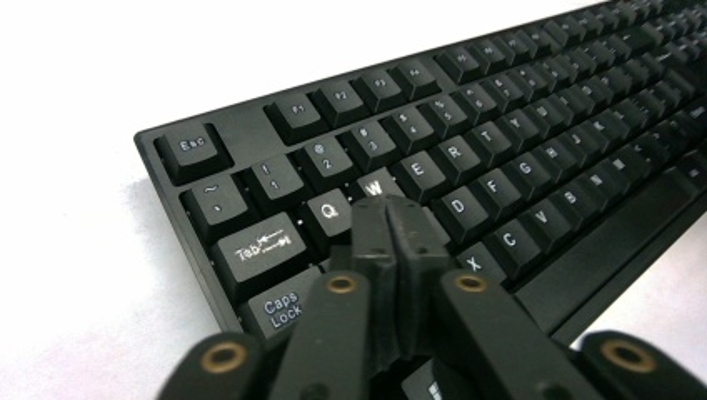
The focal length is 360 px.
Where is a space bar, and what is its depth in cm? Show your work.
Pixel: (552, 295)
Edge pixels: (593, 231), (621, 265)
Apparent span = √((621 − 593)² + (265 − 231)²) = 44 px
True span ≈ 1.5 cm
Distance from the camera = focal length × true span ÷ apparent span = 360 × 1.5 ÷ 44 = 12.3 cm
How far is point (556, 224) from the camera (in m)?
0.13
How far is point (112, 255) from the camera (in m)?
0.11
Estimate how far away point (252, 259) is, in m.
0.10
